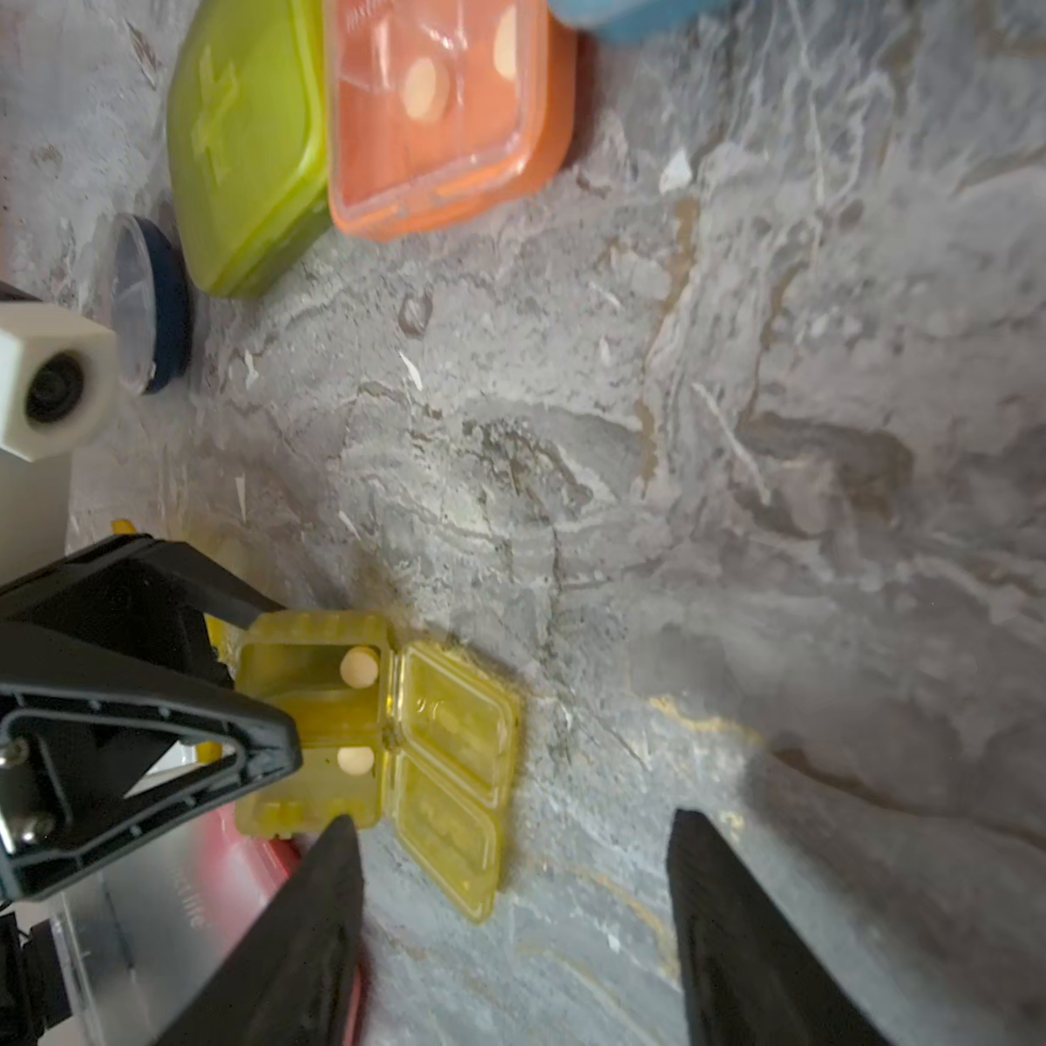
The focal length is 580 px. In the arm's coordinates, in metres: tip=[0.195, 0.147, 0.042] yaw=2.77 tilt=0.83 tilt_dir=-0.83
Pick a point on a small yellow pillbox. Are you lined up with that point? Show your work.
Small yellow pillbox: at (370, 716)
Spot straight below the gripper: (641, 768)
Gap right in the picture ≈ -0.079 m
Gap up in the picture ≈ -0.012 m, after correcting for the viewing angle (in raw pixels, the point is above the landing spot)
Picture right, in the arm's axes = (cos(yaw), sin(yaw)) = (cos(2.77), sin(2.77)) = (-0.932, 0.363)
Picture up, in the arm's axes = (-sin(yaw), cos(yaw)) = (-0.363, -0.932)
Move = gap right × picture right + gap up × picture up = -0.079 × (-0.932, 0.363) + (-0.012) × (-0.363, -0.932) = (0.078, -0.017) m
Goal = tip + move = (0.195, 0.147) + (0.078, -0.017) = (0.273, 0.130) m
Length of the move = √(0.078² + (-0.017)²) = 0.080 m
Lined up (within 0.02 m)? 0.080 ≥ 0.02, so no
